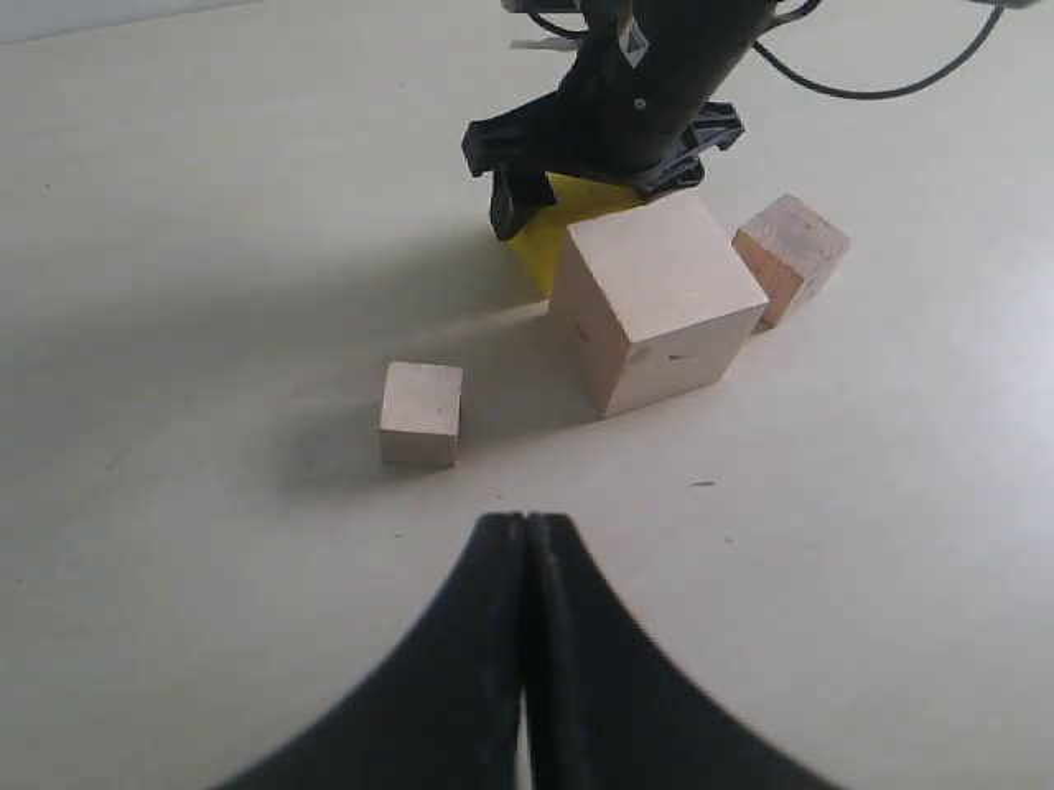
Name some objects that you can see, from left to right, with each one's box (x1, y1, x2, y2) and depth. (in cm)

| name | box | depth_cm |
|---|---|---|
| small wooden block | [380, 362, 463, 467] | 40.2 |
| large wooden block | [550, 193, 767, 416] | 40.2 |
| small wooden block | [733, 194, 851, 326] | 46.9 |

